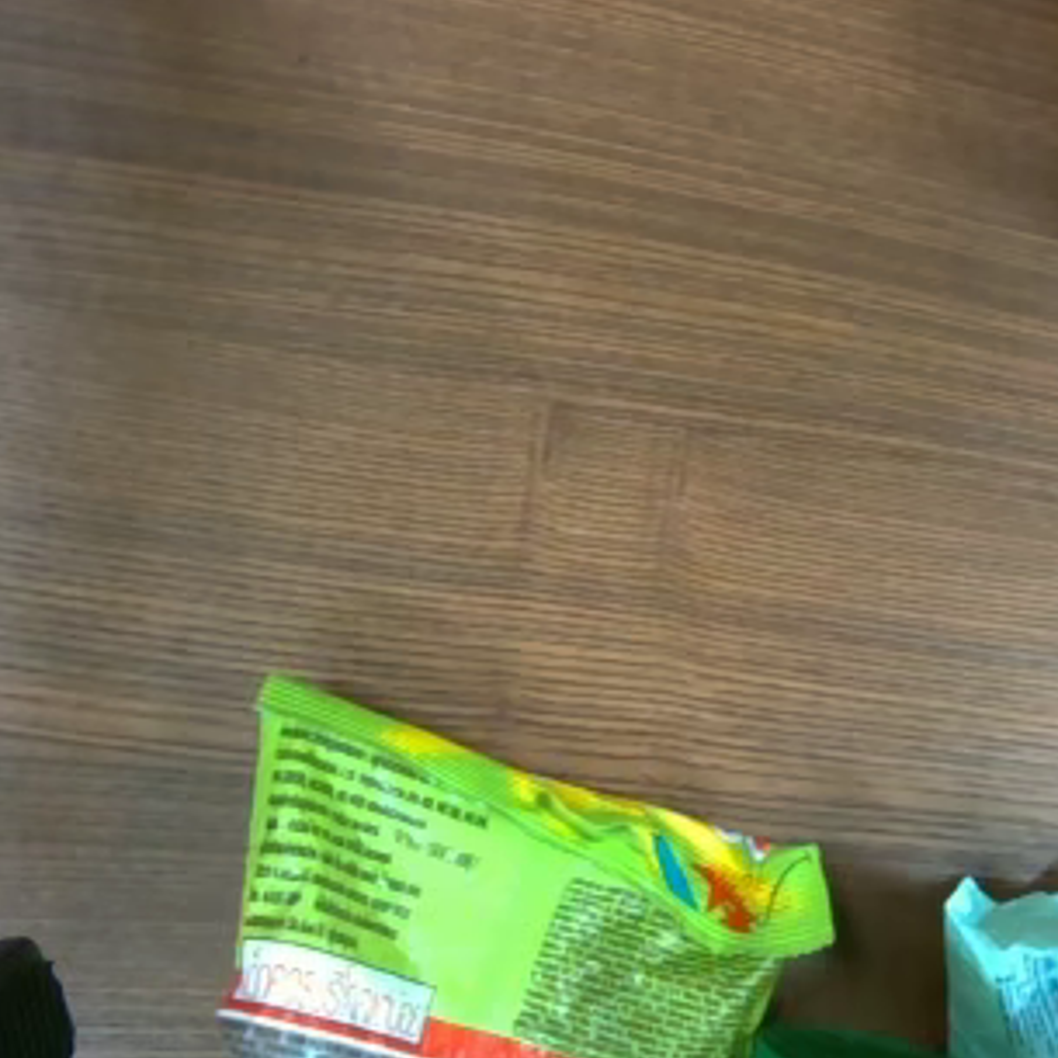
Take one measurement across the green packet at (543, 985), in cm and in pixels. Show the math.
Physical span ≈ 11.7 cm
Endpoints: (238, 948), (765, 1012)
Apparent span = √((765 − 238)² + (1012 − 948)²) = 531 px
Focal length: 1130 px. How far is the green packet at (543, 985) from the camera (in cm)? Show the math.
Depth = focal length × physical span / apparent span = 1130 × 11.7 / 531 = 24.9 cm
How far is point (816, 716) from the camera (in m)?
0.30
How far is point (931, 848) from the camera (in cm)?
30.0
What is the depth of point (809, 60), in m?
0.31
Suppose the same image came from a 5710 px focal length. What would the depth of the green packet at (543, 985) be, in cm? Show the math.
Depth = focal length × physical span / apparent span = 5710 × 11.7 / 531 = 125.8 cm
